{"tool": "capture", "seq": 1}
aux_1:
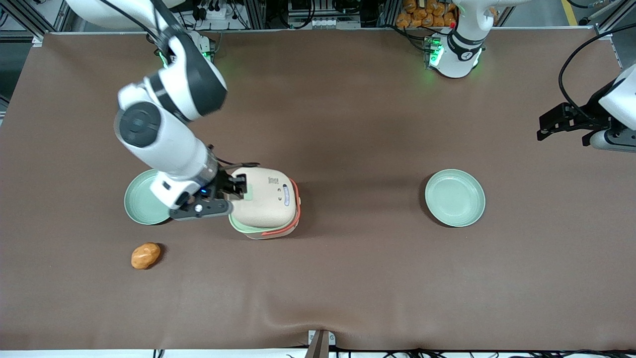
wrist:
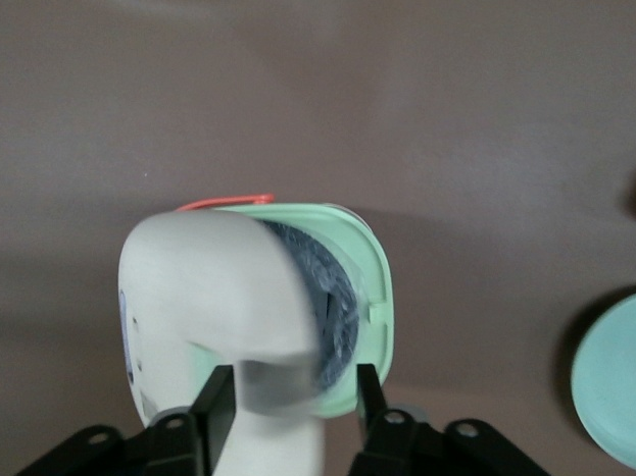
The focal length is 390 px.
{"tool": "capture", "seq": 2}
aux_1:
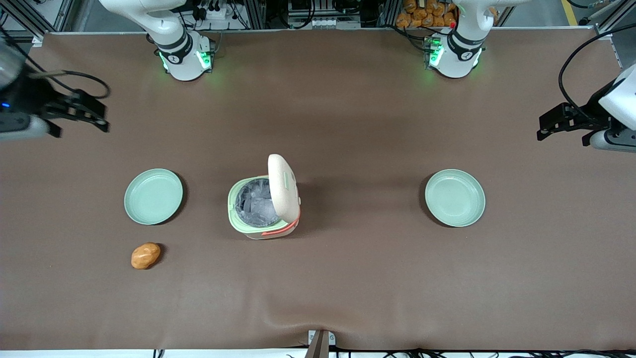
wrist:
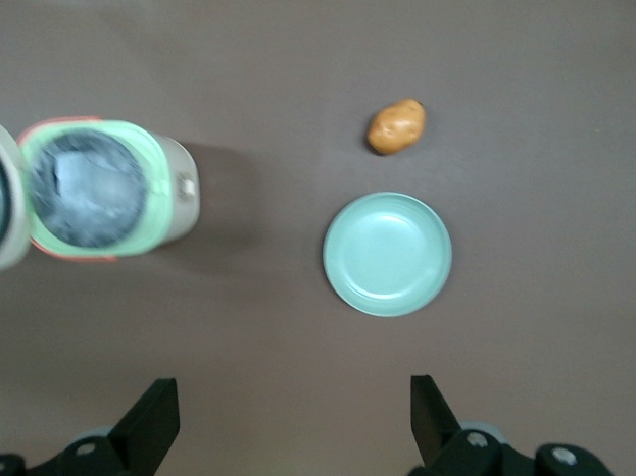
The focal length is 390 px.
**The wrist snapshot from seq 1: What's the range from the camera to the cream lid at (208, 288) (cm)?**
It's roughly 17 cm from the lens.

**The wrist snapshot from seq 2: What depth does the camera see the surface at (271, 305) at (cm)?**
Roughly 66 cm from the viewpoint.

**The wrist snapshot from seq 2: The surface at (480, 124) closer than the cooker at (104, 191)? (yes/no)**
No

